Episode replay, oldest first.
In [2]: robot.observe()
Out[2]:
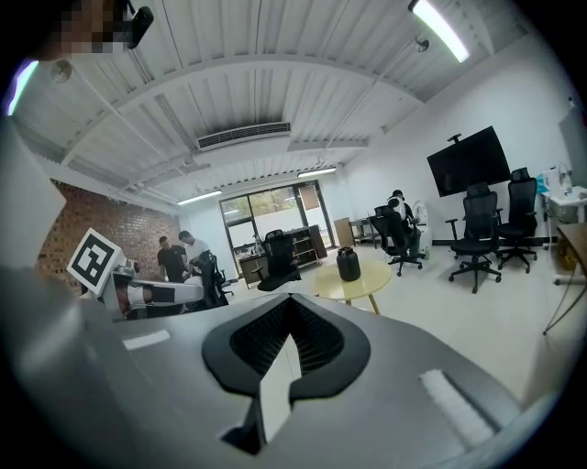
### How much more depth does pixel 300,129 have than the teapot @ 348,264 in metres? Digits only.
1.57

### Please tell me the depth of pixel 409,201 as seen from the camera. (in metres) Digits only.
2.54

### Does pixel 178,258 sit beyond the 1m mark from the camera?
yes

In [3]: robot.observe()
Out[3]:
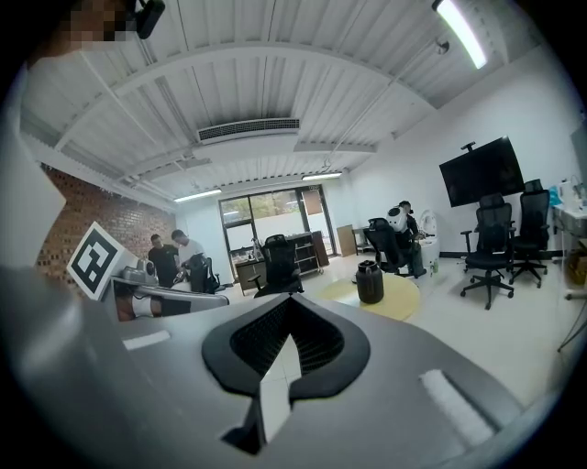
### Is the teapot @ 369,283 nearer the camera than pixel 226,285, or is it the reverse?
teapot @ 369,283

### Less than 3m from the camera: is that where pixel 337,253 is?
no

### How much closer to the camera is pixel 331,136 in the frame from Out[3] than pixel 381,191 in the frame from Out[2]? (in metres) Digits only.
0.77

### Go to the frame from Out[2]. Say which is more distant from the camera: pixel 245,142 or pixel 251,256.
pixel 251,256

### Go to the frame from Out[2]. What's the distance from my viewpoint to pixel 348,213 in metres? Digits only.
4.74

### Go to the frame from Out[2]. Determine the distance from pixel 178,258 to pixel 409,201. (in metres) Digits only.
5.02

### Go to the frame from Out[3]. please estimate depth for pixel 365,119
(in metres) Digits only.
2.04

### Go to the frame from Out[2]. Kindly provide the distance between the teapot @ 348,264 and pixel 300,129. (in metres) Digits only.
2.71

